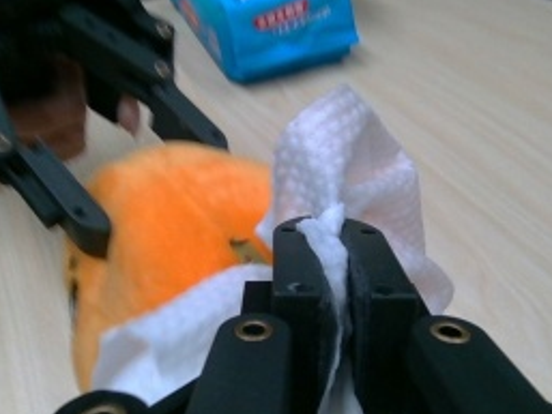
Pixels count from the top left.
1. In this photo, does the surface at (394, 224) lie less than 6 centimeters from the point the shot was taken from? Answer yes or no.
no
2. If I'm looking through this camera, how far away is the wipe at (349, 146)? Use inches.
About 5.0 inches from the camera.
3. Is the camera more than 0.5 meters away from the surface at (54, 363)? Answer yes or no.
no
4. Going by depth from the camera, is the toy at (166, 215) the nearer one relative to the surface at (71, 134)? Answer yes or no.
yes
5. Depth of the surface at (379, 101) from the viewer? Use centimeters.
36.8 centimeters, roughly.
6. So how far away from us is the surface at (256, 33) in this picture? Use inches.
It's 14.3 inches away.
